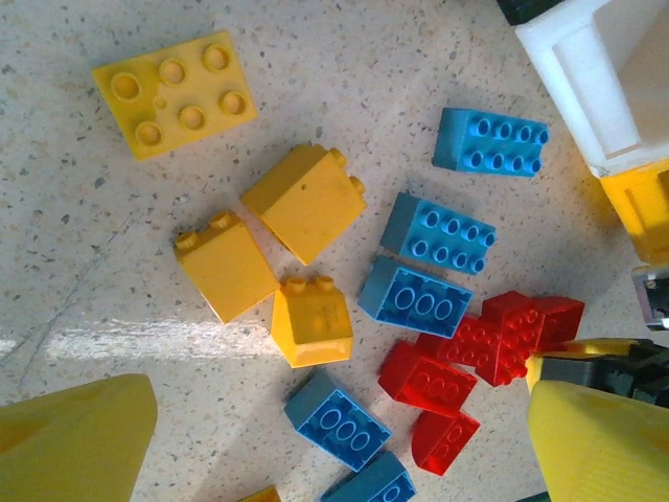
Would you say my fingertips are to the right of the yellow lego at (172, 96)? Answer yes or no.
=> Yes.
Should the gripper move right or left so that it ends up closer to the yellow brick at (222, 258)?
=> Left.
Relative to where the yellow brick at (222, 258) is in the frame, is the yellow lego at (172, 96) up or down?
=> Up.
